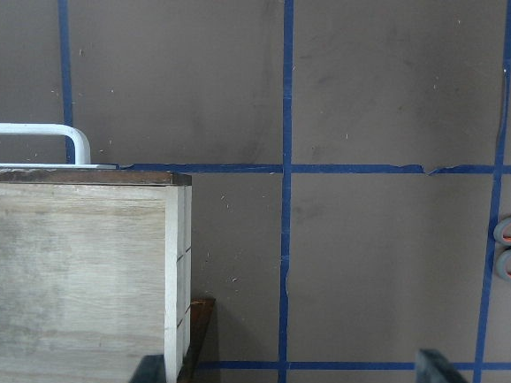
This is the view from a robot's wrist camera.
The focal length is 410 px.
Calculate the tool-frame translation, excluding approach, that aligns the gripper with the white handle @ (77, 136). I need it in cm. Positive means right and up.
-15.1, 10.0
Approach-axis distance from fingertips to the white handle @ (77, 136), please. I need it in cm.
16.2
